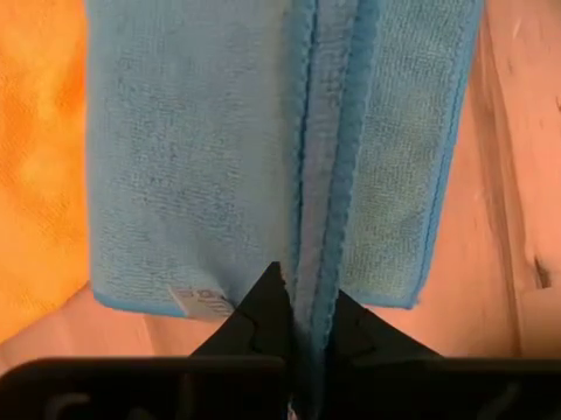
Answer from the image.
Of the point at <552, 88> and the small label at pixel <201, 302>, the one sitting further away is the point at <552, 88>.
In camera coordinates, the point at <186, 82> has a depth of 122 millimeters.
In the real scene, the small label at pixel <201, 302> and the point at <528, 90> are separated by 163 millimeters, point to point.
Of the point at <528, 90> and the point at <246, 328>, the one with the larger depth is the point at <528, 90>.
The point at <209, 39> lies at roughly 120 millimeters from the camera.
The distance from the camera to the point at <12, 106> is 172 millimeters.
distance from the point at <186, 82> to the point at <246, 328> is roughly 88 millimeters
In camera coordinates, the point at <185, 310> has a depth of 135 millimeters.
